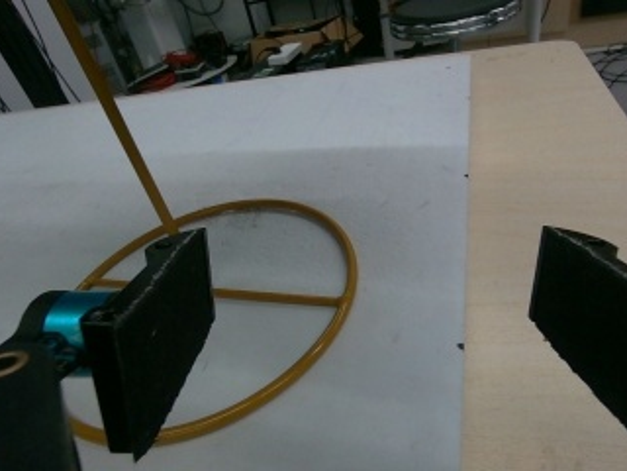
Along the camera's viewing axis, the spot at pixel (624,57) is 195.8 cm out.
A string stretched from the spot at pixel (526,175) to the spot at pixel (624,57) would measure 229.4 cm.
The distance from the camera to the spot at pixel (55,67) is 159.4 cm.
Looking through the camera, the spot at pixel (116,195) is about 34.4 cm away.
